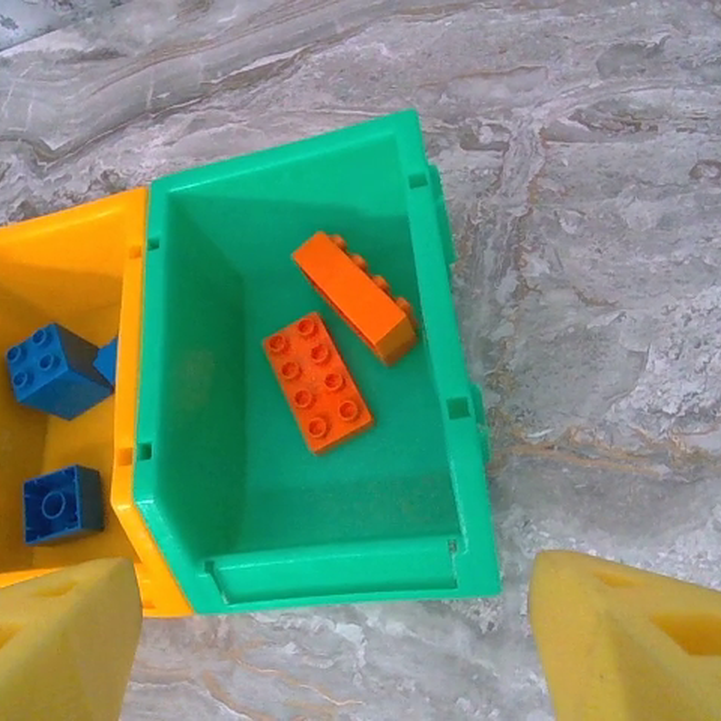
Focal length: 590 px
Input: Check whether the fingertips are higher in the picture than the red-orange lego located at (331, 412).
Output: no
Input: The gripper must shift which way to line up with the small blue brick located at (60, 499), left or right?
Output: left
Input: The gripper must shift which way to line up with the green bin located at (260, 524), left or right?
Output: left
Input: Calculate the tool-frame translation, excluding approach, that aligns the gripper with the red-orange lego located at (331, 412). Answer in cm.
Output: 0.1 cm to the right, then 6.4 cm down
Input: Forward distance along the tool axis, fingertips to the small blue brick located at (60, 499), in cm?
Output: 16.3 cm
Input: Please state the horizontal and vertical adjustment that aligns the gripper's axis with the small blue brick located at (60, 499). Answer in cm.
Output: 13.2 cm to the left, then 11.3 cm down
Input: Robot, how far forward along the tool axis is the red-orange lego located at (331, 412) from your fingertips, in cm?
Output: 16.3 cm
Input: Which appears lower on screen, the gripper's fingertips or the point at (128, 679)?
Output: the point at (128, 679)
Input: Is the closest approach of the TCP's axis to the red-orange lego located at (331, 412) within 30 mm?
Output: no
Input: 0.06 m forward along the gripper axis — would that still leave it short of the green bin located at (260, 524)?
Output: yes
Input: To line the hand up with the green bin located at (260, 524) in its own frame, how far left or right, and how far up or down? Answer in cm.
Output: 3.1 cm to the left, then 11.1 cm down
